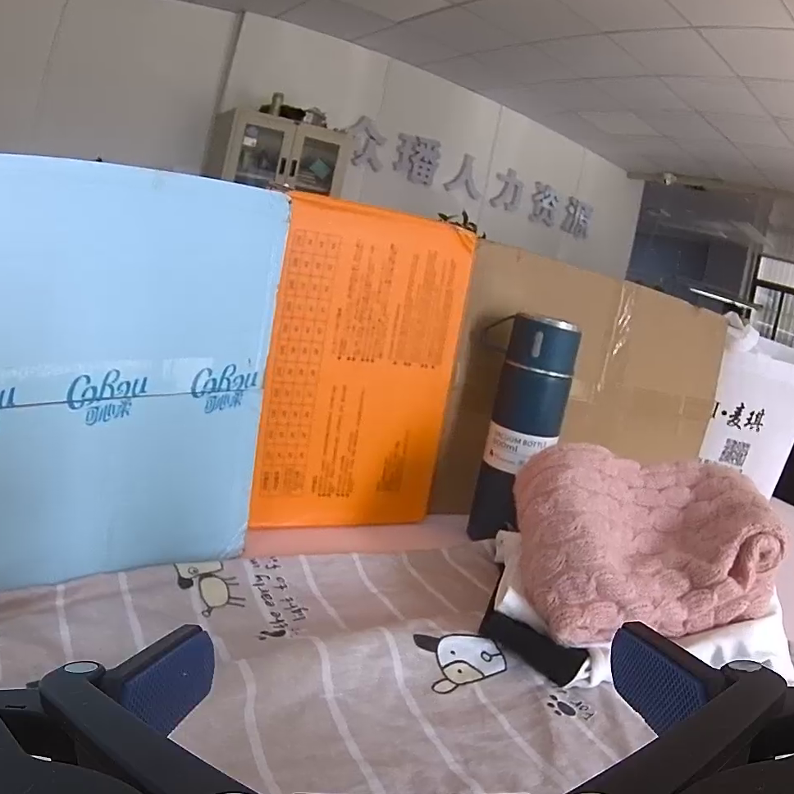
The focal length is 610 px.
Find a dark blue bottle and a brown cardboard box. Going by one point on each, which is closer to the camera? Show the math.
Dark blue bottle: at (527, 407), depth ≈ 54.3 cm
Brown cardboard box: at (650, 351), depth ≈ 68.2 cm
Comparison: 54.3 < 68.2
Closer: dark blue bottle
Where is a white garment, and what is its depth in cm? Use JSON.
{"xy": [759, 640], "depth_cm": 38.5}
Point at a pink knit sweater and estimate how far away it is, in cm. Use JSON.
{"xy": [677, 547], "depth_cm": 42.1}
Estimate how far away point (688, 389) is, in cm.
73.0
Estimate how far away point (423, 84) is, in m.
4.02
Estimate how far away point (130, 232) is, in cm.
31.0
